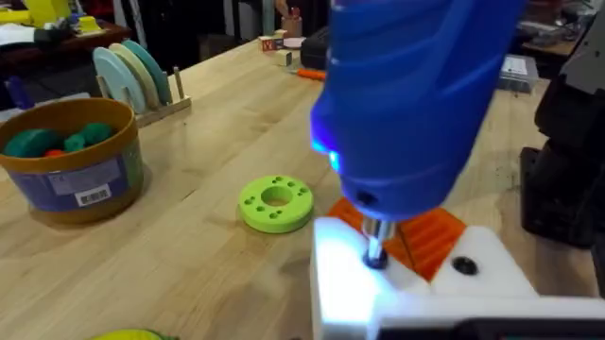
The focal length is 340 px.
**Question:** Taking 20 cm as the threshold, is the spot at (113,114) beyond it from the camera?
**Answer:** Yes.

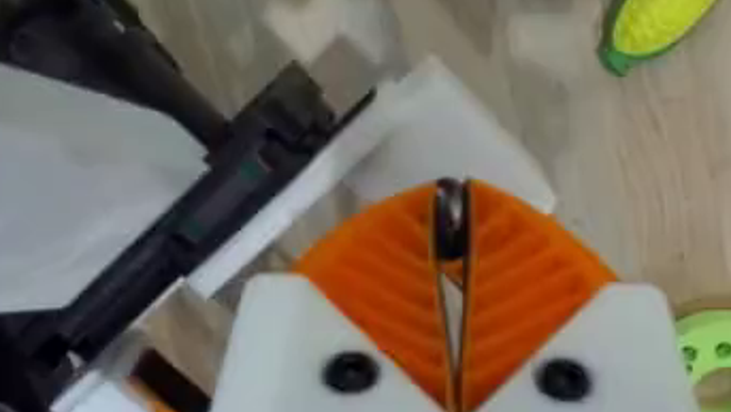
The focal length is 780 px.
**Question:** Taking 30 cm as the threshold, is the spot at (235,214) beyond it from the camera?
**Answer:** No.

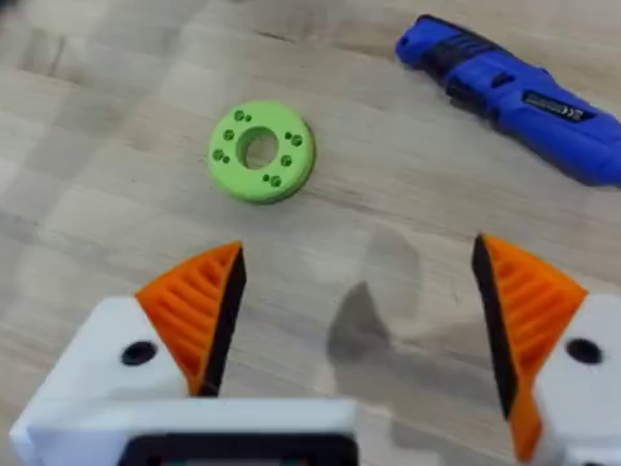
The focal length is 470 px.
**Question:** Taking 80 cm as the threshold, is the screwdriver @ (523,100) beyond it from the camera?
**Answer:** No.

